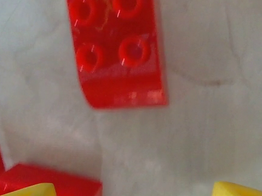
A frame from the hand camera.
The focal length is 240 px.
What tool-frame translation puts the tip on the red four-stud brick at pixel 120,44? Roughly is fine. left by 0 inches, up by 2 inches, forward by 1 inch
